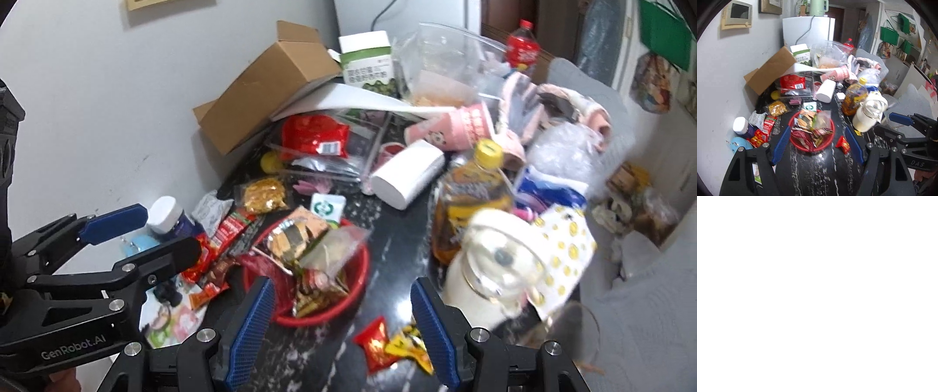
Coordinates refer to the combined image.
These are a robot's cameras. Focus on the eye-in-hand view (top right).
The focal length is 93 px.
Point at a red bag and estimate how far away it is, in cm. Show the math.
Location: (793, 82)
Edges: (779, 81), (805, 81)
Apparent span = 805 - 779 = 26 px
Actual span ≈ 13.4 cm
Depth = focal length × actual span / apparent span = 93 × 13.4 / 26 = 47.9 cm
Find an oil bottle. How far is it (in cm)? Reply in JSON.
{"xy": [855, 96], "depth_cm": 34.7}
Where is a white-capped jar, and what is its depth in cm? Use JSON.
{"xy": [740, 125], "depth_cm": 26.4}
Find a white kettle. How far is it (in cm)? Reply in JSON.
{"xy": [867, 116], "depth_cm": 30.6}
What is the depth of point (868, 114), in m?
0.302
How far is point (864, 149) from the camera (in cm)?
6.9
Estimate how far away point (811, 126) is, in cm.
31.5
